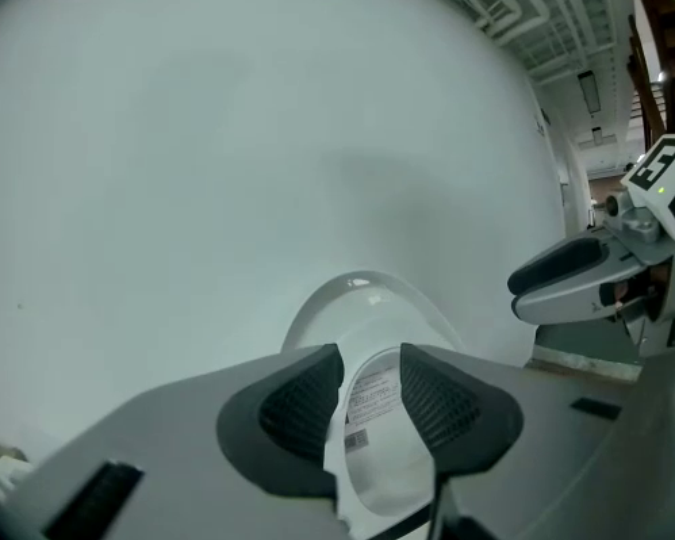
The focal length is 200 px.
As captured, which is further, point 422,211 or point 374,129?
point 422,211

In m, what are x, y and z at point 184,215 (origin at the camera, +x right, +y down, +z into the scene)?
(-0.256, -0.081, 0.298)

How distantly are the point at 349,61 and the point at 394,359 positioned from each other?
2.322ft

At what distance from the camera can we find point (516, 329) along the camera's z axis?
0.724 m

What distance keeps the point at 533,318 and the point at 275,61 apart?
23.33 inches

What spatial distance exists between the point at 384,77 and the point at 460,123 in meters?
0.322

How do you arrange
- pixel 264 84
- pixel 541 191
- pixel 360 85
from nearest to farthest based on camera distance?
pixel 264 84
pixel 360 85
pixel 541 191

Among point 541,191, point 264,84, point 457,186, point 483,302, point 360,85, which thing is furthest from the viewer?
point 541,191

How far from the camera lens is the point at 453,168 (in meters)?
0.504

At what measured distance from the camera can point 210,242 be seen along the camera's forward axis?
1.041 feet

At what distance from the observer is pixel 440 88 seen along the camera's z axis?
18.87 inches

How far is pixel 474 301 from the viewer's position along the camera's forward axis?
22.34 inches

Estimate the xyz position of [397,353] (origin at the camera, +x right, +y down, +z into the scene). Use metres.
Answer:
(0.113, 0.167, 0.382)

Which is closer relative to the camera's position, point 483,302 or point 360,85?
point 360,85

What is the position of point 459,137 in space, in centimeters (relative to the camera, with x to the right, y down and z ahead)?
(39.5, -43.4, 51.4)

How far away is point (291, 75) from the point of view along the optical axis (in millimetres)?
327

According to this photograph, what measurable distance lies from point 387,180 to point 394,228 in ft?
0.364

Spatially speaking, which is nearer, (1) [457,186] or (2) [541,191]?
(1) [457,186]

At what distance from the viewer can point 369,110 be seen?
15.58 inches

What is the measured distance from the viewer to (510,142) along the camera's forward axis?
2.192 ft

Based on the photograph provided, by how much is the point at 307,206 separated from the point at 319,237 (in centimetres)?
6.2

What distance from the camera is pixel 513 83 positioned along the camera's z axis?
0.756 metres

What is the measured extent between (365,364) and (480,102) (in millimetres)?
1072
